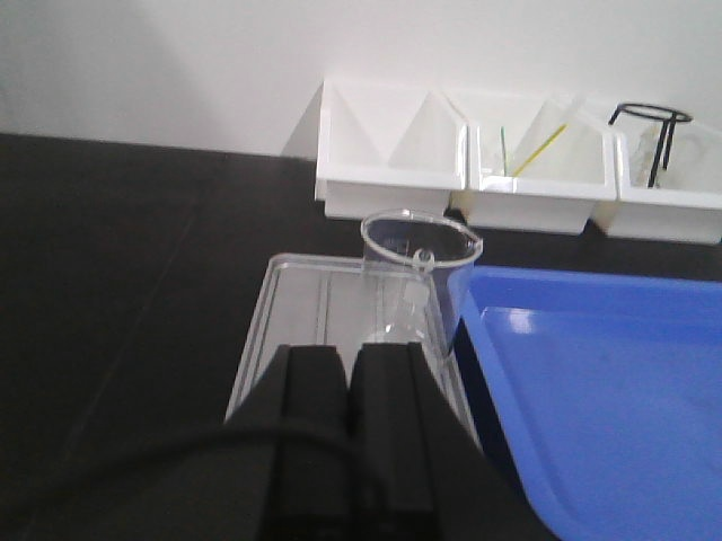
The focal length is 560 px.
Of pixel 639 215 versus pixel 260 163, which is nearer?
pixel 639 215

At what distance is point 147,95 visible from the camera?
2.442ft

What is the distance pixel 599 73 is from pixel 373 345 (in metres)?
0.764

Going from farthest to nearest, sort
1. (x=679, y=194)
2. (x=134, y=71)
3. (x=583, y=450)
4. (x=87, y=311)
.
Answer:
(x=134, y=71) > (x=679, y=194) > (x=87, y=311) > (x=583, y=450)

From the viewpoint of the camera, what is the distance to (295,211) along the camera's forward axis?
0.611 meters

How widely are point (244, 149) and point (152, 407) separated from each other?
1.673 feet

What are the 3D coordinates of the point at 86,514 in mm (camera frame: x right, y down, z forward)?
(-125, 127, 268)

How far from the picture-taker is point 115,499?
281 mm

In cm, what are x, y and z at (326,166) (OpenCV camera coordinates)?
(-2.2, -8.3, 55.8)

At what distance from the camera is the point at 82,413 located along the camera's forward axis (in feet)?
1.052

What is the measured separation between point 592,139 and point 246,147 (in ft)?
1.458

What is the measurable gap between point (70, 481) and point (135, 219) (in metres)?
0.321

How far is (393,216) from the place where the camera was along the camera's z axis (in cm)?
36.8

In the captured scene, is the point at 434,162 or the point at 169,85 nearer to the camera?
the point at 434,162

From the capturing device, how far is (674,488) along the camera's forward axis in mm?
310

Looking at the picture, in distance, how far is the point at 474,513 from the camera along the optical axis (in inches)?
2.69

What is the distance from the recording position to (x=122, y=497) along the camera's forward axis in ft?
0.927

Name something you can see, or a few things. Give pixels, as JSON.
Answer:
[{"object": "glass beaker", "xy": [414, 287]}]
